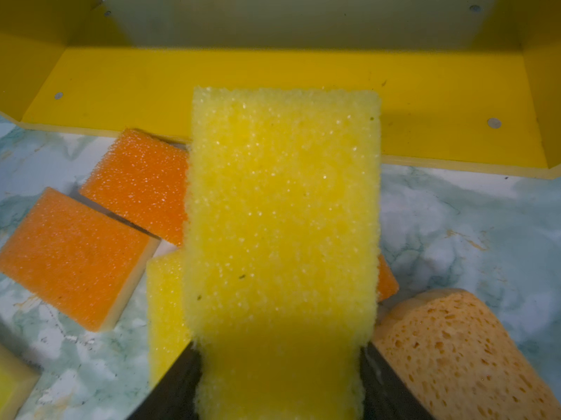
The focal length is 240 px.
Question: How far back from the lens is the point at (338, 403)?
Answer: approximately 83 mm

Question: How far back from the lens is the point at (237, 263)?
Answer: approximately 84 mm

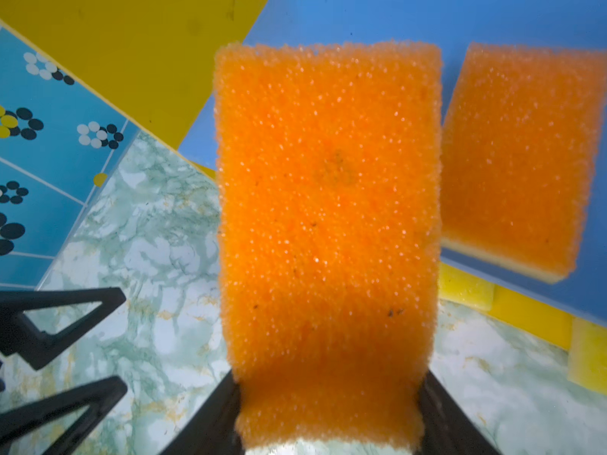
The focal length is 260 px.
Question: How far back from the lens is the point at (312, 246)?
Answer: approximately 73 mm

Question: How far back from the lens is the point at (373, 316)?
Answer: approximately 73 mm

